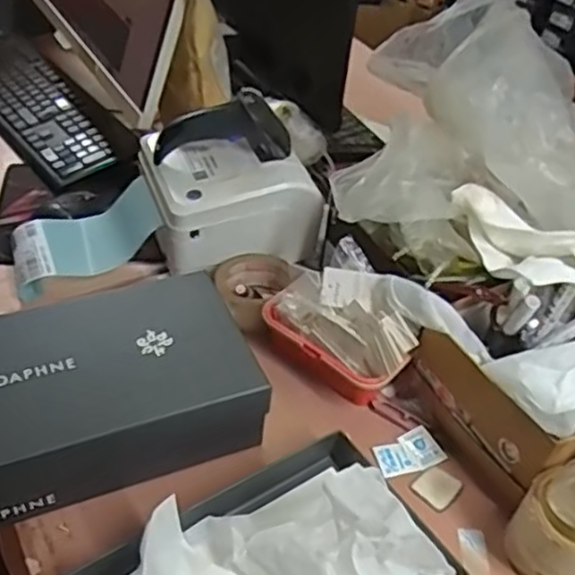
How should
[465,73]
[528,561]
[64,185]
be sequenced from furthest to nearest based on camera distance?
[64,185] → [465,73] → [528,561]

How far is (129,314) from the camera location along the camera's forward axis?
0.700m

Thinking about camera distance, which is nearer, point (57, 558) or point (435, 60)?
point (57, 558)

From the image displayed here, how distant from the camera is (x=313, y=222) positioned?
87.8 cm

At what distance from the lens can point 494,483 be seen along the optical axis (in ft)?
2.180

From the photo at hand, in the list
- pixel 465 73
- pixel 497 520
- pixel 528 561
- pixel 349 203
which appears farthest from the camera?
pixel 465 73

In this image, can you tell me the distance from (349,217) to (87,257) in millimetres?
386

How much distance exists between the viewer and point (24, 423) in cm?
68.1

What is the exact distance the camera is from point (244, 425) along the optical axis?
65.5cm

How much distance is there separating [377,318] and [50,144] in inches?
22.47

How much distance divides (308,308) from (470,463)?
22.9cm

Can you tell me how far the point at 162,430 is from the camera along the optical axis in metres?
0.606

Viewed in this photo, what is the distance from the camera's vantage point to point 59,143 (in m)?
1.011

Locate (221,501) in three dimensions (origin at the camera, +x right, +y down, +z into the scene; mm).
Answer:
(-60, 195, 616)

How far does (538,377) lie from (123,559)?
0.390m

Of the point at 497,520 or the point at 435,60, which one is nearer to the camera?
the point at 497,520

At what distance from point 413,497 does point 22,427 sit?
0.394m

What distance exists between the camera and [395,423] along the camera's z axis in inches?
28.82

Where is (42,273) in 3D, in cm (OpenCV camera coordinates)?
(-29.2, -1.6, 82.3)

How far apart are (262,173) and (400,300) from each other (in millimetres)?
237

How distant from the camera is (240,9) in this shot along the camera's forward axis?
107.8 centimetres

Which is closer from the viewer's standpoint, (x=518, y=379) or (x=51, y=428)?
(x=518, y=379)

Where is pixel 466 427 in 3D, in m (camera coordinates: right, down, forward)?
(0.180, 0.142, 0.692)
